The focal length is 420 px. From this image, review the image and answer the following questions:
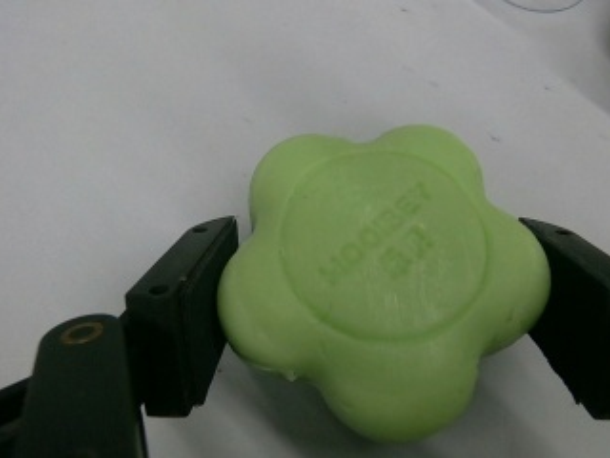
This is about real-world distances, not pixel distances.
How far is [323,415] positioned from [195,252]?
0.177 ft

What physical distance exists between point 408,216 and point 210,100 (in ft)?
0.274

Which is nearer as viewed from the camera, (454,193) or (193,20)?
(454,193)

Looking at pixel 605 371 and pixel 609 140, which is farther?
pixel 609 140

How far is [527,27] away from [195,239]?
130mm

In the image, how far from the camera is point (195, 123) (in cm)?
12.5

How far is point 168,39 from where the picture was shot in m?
0.134

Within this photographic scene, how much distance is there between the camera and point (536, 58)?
0.430ft

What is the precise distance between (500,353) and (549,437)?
0.023 m

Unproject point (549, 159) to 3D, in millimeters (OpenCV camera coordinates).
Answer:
(75, -21, 121)

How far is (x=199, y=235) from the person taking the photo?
0.281ft

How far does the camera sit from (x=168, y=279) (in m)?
0.071

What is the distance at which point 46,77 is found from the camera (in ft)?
0.426

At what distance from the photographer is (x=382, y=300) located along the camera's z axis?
65 mm

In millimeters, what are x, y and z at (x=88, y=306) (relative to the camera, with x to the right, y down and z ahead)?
(-55, 20, 111)

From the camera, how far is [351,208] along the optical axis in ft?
0.229

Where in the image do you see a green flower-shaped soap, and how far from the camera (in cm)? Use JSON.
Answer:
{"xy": [384, 277], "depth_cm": 6.6}

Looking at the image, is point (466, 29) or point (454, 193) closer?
point (454, 193)
